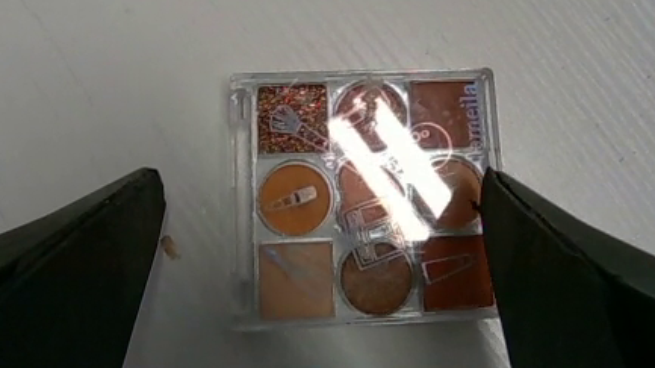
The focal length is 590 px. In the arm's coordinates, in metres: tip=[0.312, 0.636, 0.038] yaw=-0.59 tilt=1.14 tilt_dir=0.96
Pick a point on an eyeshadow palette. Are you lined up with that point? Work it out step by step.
Eyeshadow palette: at (360, 167)
Spot straight below the gripper: (319, 190)
Gap right in the picture ≈ 0.011 m
Gap up in the picture ≈ 0.006 m
Picture right, in the arm's axes = (cos(yaw), sin(yaw)) = (cos(-0.59), sin(-0.59)) = (0.831, -0.556)
Picture up, in the arm's axes = (-sin(yaw), cos(yaw)) = (0.556, 0.831)
Move = gap right × picture right + gap up × picture up = 0.011 × (0.831, -0.556) + 0.006 × (0.556, 0.831) = (0.012, -0.001) m
Target = tip + move = (0.312, 0.636) + (0.012, -0.001) = (0.324, 0.635) m
Distance to move = √(0.012² + (-0.001)²) = 0.012 m
Lined up (within 0.02 m)? 0.012 < 0.02, so yes
